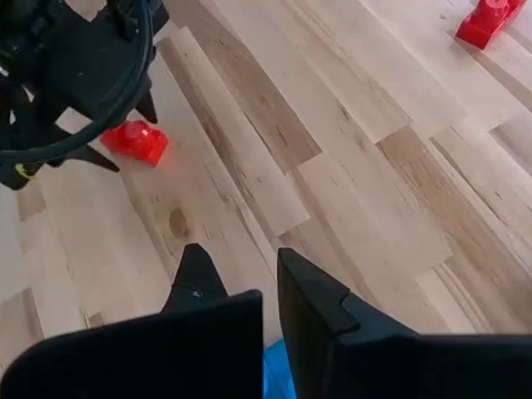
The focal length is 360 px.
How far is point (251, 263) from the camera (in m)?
0.318
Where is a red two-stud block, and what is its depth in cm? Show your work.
Position in the image: (134, 140)
Edges: (129, 155), (141, 120)
Span in the image = √((141 − 129)² + (155 − 120)²) = 37 px
Physical span ≈ 3.6 cm
Distance from the camera = focal length × physical span ÷ span in the image = 360 × 3.6 ÷ 37 = 35.0 cm
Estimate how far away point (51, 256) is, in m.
0.350
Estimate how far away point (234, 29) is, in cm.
41.5
